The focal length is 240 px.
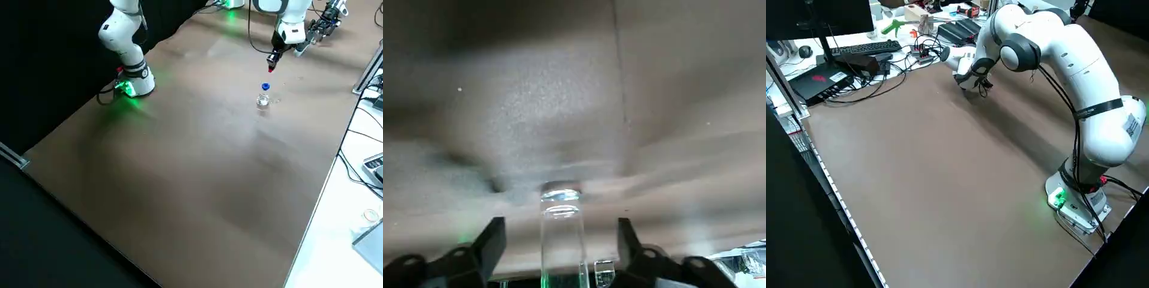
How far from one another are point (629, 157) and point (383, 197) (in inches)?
5.41

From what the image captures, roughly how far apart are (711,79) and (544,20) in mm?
56

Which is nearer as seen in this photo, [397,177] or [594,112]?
[594,112]

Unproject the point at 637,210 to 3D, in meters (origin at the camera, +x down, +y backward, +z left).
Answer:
(0.060, -0.210, -0.057)

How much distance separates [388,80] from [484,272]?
3.62 inches

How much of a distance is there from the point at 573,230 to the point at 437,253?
10.48 inches

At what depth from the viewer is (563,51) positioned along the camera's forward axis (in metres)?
0.06

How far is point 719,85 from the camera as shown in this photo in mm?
78

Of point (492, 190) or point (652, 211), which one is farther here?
point (652, 211)

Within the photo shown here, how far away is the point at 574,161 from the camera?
0.12m

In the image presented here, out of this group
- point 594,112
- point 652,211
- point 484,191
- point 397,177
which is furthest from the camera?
point 652,211

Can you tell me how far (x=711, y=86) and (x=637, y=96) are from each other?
2.5 centimetres

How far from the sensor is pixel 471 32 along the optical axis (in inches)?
2.15

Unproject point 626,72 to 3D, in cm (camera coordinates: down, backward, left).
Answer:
(-2.1, -6.9, -1.5)

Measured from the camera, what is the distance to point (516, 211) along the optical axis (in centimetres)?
17.8

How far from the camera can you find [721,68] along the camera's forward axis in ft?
0.23

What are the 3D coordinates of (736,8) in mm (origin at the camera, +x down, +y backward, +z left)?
(-32, -55, -38)

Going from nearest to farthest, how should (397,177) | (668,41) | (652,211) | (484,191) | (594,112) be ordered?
(668,41)
(594,112)
(397,177)
(484,191)
(652,211)

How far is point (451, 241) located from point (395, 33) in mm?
261

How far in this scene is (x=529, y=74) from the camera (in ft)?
0.22

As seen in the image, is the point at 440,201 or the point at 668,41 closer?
the point at 668,41

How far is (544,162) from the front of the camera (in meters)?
0.11

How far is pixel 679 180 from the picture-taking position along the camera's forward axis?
153 mm
